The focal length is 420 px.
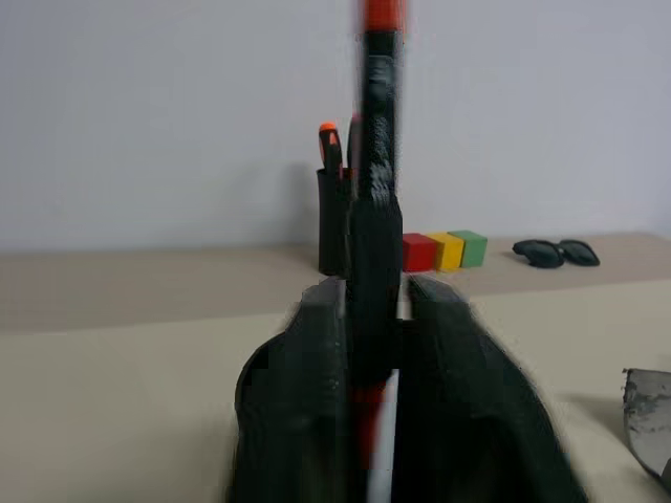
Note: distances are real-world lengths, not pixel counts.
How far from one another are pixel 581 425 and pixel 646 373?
5.4 centimetres

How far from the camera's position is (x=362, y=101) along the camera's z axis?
3.60 inches

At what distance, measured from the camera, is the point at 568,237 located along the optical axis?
2.603 feet

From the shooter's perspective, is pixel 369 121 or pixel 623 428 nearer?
pixel 369 121

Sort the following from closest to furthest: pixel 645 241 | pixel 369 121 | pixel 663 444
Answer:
pixel 369 121
pixel 663 444
pixel 645 241

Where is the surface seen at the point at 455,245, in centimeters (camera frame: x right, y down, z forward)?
(16.2, -1.1, 55.1)

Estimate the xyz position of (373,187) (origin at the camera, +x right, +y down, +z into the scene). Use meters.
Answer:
(0.009, -0.014, 0.089)

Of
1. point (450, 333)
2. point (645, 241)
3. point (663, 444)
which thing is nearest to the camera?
point (450, 333)

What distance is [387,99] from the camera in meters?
0.09

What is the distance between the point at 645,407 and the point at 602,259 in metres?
0.48

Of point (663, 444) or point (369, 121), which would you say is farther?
point (663, 444)

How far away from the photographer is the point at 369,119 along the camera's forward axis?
3.52 inches

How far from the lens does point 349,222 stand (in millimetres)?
93

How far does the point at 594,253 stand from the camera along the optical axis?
0.70 metres

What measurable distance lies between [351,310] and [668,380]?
28.9 centimetres

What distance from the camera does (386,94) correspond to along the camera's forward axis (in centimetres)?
8.9

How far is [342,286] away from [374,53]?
5.0cm

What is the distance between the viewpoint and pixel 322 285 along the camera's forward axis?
0.289ft

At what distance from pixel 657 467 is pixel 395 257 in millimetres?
269

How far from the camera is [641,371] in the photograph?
10.58 inches

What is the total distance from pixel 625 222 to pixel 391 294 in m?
0.95

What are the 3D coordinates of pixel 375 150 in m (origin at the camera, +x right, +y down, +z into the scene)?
(0.009, -0.022, 0.089)

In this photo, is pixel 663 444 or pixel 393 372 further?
pixel 663 444
